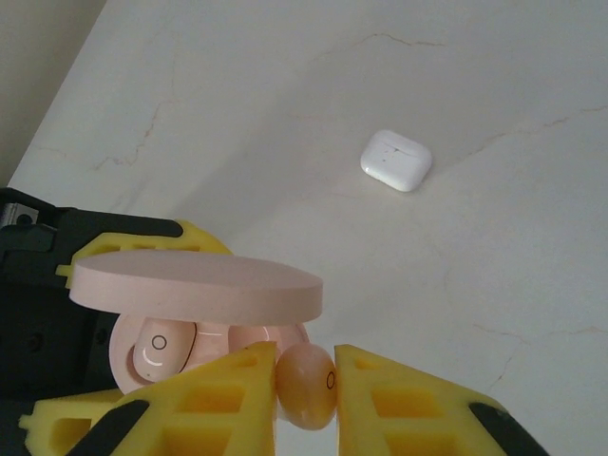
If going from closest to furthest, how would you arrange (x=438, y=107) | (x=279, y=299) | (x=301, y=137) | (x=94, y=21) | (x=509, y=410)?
(x=279, y=299) < (x=509, y=410) < (x=438, y=107) < (x=301, y=137) < (x=94, y=21)

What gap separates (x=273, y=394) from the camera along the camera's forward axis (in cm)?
7.5

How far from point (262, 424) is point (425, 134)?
0.33 metres

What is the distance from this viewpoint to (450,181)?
0.33 metres

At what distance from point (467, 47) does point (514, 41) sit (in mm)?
38

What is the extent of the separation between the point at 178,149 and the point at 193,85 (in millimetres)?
82

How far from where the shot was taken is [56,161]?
0.53m

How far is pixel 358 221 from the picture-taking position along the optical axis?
1.158 ft

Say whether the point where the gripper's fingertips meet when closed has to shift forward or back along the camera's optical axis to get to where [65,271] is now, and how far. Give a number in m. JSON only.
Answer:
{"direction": "forward", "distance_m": 0.025}

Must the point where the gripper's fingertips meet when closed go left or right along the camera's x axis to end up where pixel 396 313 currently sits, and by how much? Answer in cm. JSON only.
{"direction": "right", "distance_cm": 8.3}

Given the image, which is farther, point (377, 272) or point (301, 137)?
point (301, 137)

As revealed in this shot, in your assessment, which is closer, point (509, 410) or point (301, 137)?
point (509, 410)

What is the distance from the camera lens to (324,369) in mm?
85

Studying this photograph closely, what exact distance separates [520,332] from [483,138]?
0.541 feet

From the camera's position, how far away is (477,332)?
0.30 m

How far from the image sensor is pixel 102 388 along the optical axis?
0.14 m

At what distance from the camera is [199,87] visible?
448 millimetres

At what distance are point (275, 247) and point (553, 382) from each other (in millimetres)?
260

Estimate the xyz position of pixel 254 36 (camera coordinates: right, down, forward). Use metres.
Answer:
(-0.054, -0.220, 0.428)

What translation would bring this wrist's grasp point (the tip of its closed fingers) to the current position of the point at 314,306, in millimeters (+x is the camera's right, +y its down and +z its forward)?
(2, -16, -8)

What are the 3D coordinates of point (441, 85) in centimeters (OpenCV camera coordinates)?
(12.9, -13.1, 34.2)

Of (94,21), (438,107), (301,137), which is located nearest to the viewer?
(438,107)

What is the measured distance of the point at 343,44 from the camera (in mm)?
385

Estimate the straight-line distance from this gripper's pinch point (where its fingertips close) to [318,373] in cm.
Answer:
1.0

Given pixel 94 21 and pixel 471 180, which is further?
pixel 94 21

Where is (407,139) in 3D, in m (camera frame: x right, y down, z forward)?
(0.094, -0.078, 0.331)

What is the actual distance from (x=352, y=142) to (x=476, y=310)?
0.19 metres
